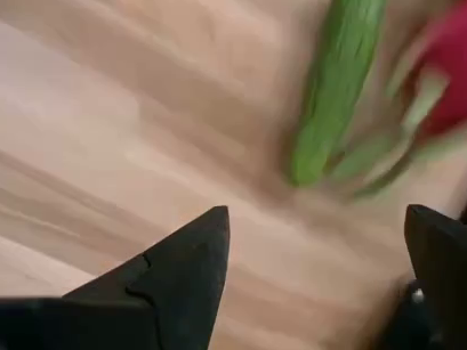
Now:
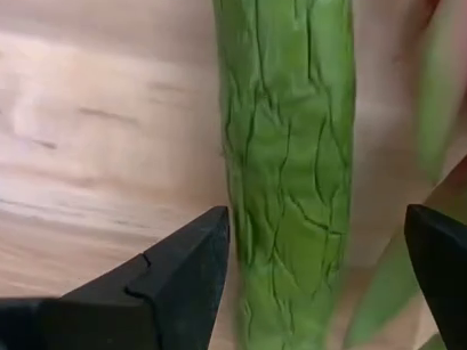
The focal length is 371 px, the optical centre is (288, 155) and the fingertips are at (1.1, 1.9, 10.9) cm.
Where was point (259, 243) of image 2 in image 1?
[313, 116]
